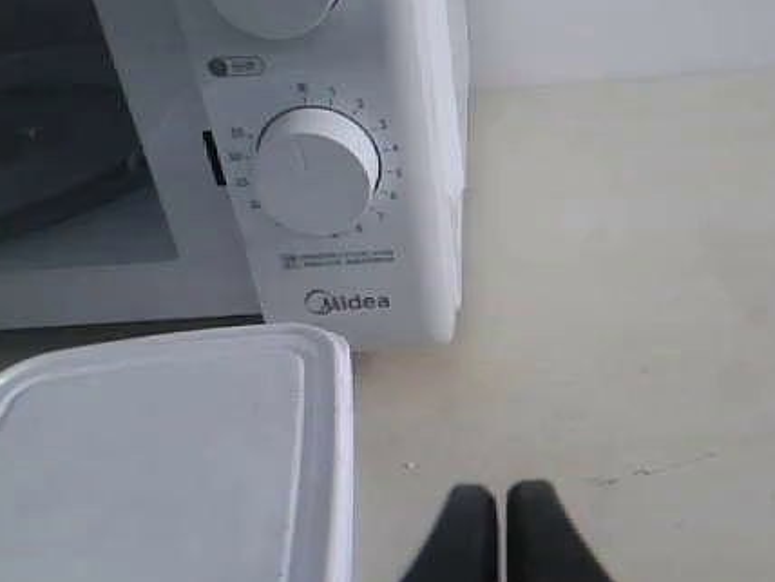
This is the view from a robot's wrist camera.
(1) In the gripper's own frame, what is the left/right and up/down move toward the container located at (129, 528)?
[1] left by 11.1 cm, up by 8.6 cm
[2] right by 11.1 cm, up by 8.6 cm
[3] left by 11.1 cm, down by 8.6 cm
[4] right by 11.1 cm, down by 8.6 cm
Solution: [3]
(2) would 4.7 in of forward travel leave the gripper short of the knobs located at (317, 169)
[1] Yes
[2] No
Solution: [1]
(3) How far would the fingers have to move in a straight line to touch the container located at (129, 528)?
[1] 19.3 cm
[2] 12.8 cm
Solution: [1]
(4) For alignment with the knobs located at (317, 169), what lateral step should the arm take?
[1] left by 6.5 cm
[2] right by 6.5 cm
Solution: [1]
